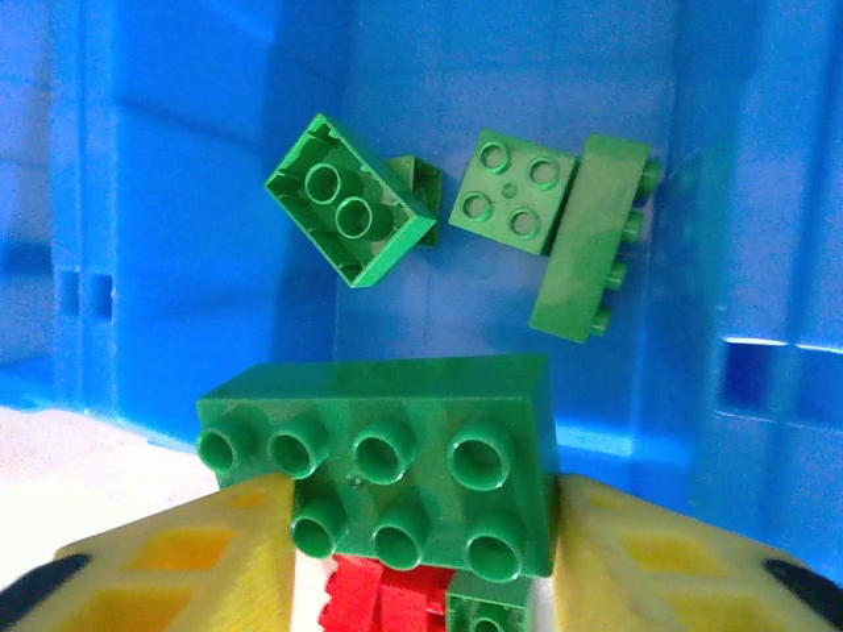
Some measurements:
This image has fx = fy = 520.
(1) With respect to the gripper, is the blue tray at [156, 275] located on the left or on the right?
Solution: left
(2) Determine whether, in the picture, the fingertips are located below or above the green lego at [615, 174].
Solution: below
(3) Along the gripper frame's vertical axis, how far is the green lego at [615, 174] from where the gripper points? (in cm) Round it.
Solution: up: 4 cm
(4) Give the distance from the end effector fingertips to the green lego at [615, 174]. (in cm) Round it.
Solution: 11 cm
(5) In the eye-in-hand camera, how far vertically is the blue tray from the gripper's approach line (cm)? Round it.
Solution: up: 2 cm
